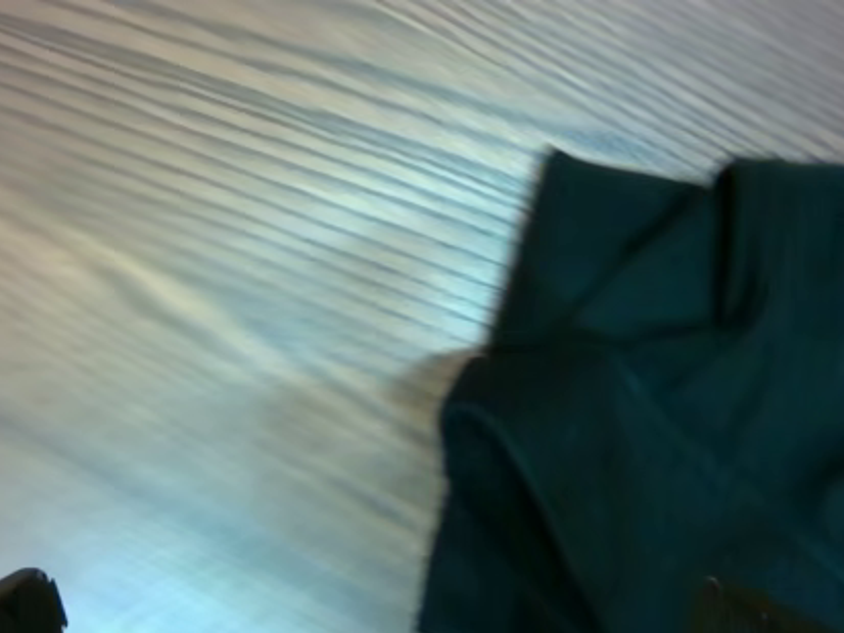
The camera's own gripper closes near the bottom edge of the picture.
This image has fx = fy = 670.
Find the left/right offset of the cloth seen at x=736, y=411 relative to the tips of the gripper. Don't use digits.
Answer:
Right by thirteen centimetres
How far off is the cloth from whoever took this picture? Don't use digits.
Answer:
Twenty-four centimetres
